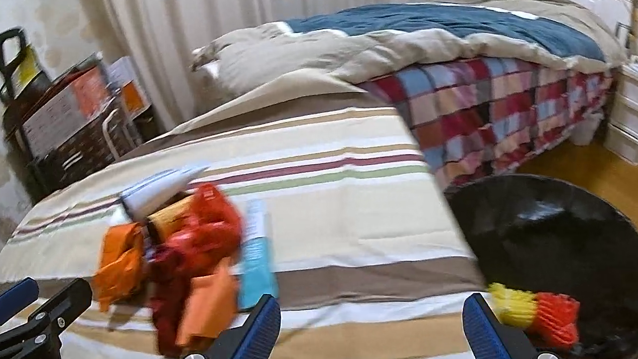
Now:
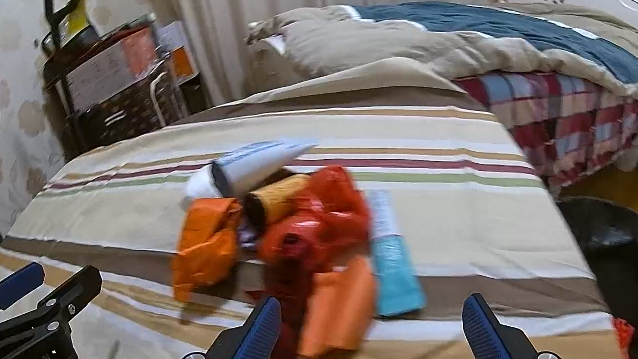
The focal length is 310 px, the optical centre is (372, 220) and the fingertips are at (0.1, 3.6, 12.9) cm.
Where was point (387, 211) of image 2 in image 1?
[258, 217]
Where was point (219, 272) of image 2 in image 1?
[129, 285]
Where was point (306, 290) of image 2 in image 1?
[182, 292]
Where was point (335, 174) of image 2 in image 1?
[204, 192]
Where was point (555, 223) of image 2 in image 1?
[433, 205]
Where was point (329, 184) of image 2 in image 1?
[199, 201]
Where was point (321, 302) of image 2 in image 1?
[195, 300]
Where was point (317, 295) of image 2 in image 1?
[194, 296]
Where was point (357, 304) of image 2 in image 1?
[214, 300]
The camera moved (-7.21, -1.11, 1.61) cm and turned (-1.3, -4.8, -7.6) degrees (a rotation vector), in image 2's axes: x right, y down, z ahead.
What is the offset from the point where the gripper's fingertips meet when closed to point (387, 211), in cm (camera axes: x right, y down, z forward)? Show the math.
In image 1: (258, 217)
Lens distortion: small
With the camera's turn undone = (258, 217) rotated by (1.3, 4.8, 7.6) degrees = (288, 197)
Parallax in x = 288 - 387 = -99 px
Pixels from centre = 288 - 372 = -84 px
Depth = (focal length * move right - pixels from centre * move ahead) / parallax = (310 * (-7.21) - (-84) * 1.61) / (-99) = (-2235.1 - (-135.24)) / (-99) = -2099.86 / (-99) = 21.2 cm
Right of the camera = (x - centre x) * depth / focal length = (387 - 372) * 21.2 / 310 = 1.0 cm
Down from the camera = (y - centre y) * depth / focal length = (211 - 220) * 21.2 / 310 = -0.6 cm
From the fingertips = (right, down, depth) - fingertips = (1.0, -0.6, 21.2) - (0.1, 3.6, 12.9) = (0.9, -4.2, 8.3) cm
Would closing now pinch that exact spot? no
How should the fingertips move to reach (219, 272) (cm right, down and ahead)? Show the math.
In image 1: (129, 285)
Lens distortion: too large to triangulate
Depth by eye: about 16.2 cm
Right of the camera: about -8.9 cm
Down from the camera: about 3.0 cm
From the fingertips = (right, down, depth) - fingertips = (-8.9, 3.0, 16.2) - (0.1, 3.6, 12.9) = (-9.0, -0.6, 3.3) cm
Would closing now pinch that exact spot? no
